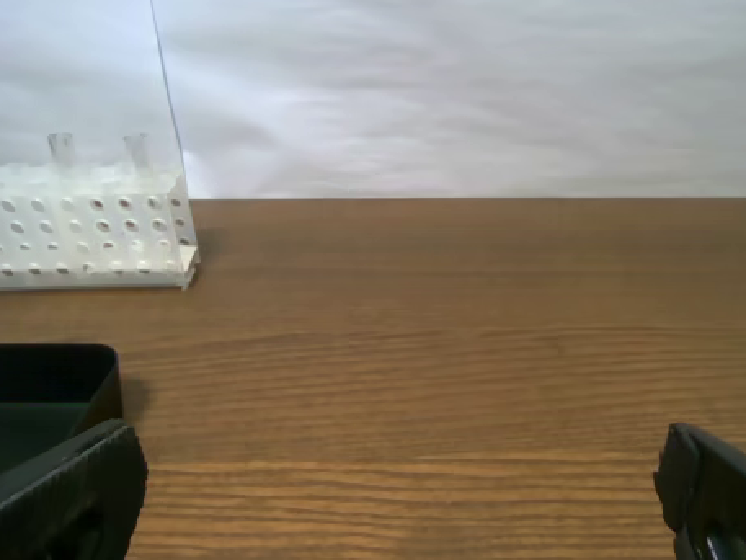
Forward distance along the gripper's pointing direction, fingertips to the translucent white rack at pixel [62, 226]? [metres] 0.296 m
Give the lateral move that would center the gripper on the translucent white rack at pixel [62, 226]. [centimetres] 29.1 cm left
